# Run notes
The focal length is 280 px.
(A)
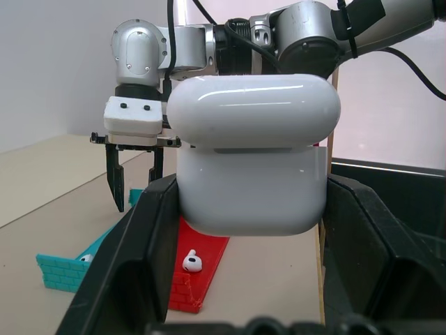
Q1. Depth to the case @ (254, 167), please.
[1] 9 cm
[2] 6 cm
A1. 1

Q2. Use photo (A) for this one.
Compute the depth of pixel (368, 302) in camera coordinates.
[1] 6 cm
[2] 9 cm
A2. 1

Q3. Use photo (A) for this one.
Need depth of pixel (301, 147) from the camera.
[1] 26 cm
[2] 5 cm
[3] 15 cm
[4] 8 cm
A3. 4

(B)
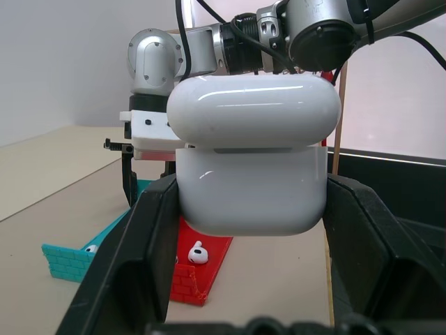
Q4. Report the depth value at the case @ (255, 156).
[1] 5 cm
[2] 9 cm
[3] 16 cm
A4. 2

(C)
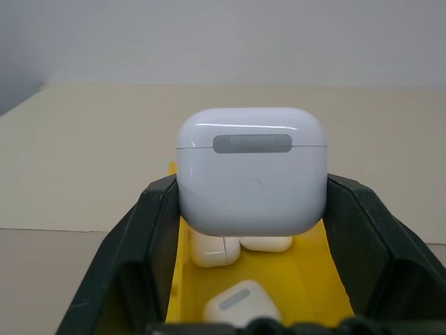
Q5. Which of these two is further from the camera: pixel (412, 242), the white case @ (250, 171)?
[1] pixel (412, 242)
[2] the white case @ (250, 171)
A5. 2

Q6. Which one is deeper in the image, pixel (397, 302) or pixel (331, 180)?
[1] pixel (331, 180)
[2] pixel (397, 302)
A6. 1

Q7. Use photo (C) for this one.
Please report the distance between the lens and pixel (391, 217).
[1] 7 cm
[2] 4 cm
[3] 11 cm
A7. 1

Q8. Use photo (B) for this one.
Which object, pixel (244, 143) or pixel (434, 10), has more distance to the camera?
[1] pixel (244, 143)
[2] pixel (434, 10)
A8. 2

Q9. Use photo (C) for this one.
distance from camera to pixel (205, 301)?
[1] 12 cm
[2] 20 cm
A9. 2

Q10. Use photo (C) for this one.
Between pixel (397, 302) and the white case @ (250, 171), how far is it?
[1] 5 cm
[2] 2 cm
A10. 1

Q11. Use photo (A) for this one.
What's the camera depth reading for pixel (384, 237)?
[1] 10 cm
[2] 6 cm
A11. 2

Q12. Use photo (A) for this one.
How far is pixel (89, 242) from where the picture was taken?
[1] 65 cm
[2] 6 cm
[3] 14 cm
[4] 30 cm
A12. 4

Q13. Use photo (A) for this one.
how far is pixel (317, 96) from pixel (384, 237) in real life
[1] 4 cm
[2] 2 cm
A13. 1

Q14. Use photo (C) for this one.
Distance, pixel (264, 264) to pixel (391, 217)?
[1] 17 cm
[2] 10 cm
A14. 1

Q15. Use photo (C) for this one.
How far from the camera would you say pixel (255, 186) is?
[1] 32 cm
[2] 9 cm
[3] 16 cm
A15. 2

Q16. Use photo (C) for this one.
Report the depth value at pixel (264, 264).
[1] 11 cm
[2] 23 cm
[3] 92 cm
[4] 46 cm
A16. 2

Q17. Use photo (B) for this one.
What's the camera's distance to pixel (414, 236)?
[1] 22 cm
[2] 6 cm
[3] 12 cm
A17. 2

